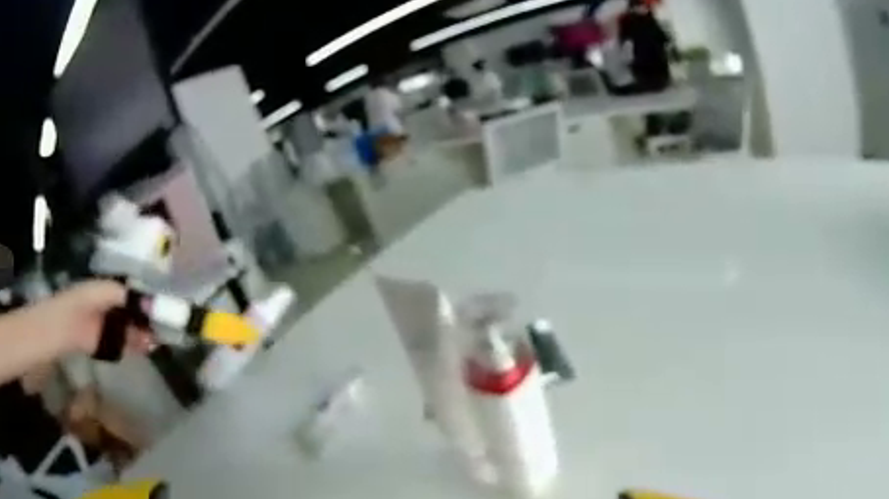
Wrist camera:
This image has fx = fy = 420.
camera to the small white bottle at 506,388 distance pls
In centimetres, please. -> Maybe 23.7 centimetres.
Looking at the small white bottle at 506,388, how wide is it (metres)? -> Approximately 0.049 metres.
